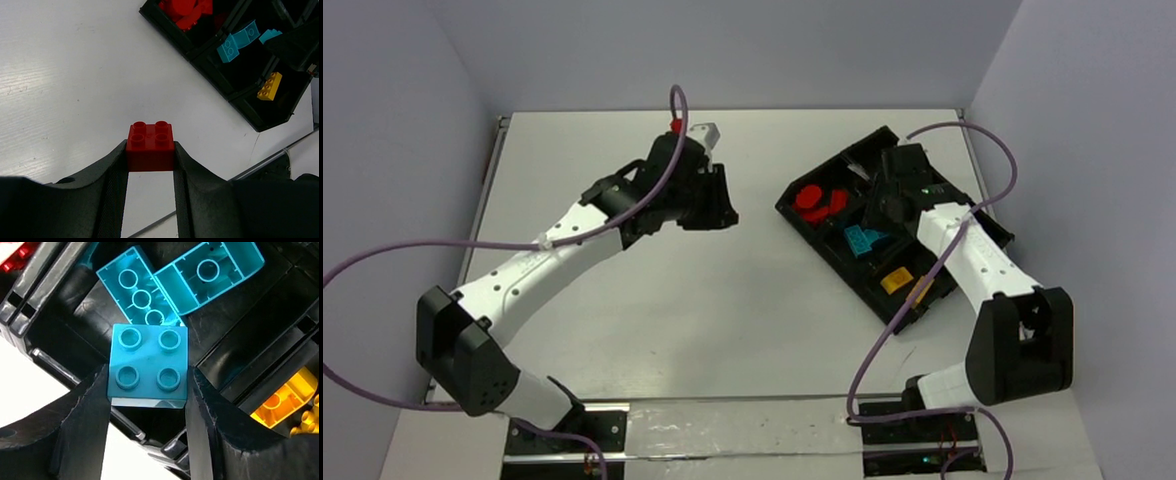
Please find the distance between the cyan two-by-two brick at column 149, row 365 and the gripper's fingertips. (in centimetres) A rough figure will do. Leave out the unit.
1

